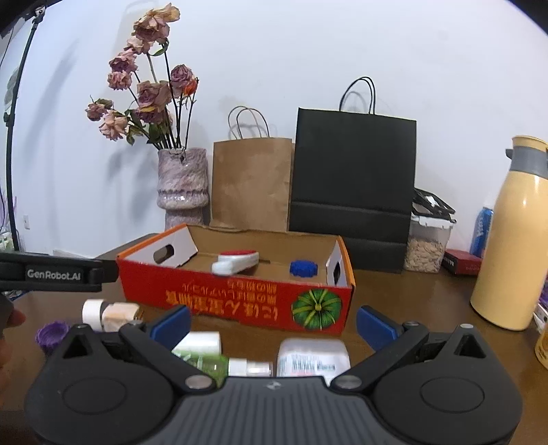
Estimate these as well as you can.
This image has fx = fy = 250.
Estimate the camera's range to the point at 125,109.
roughly 654 mm
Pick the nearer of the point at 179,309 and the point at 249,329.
the point at 179,309
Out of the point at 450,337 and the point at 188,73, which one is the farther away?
the point at 188,73
